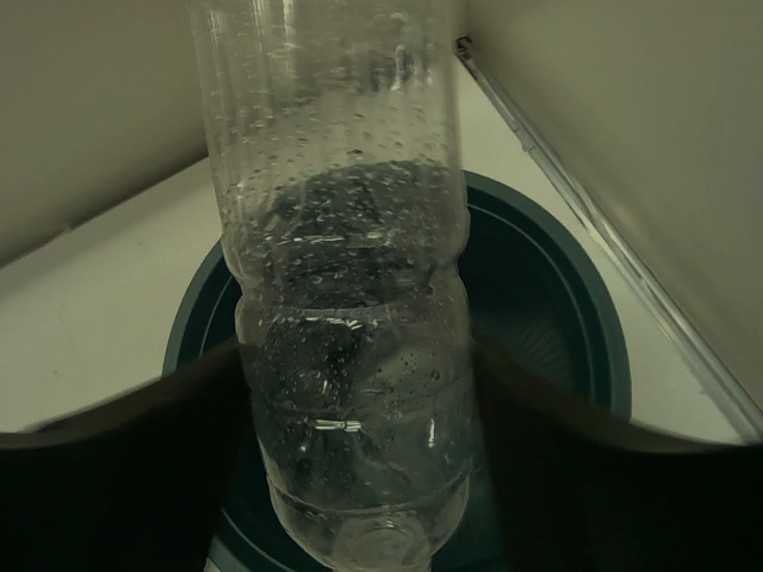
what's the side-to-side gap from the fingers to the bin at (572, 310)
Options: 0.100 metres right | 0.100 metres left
0.100 metres right
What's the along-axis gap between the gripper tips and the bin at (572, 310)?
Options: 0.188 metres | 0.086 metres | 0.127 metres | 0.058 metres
0.058 metres
